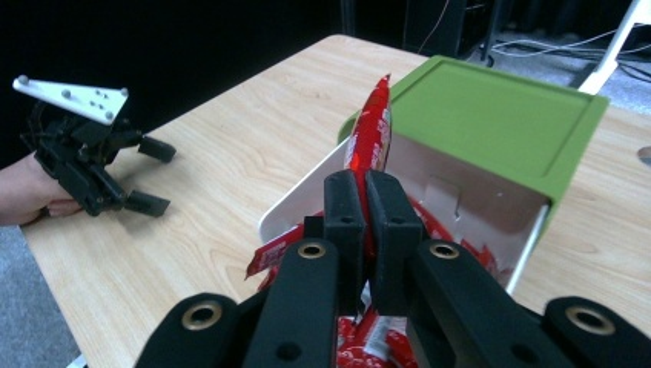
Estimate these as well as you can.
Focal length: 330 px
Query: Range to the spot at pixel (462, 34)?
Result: 167.6 centimetres
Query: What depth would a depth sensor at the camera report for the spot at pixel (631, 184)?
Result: 33.9 centimetres
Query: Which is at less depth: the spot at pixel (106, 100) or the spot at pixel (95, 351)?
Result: the spot at pixel (95, 351)
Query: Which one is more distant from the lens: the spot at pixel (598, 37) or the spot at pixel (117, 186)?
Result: the spot at pixel (598, 37)
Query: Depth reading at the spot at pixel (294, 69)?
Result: 59.7 centimetres
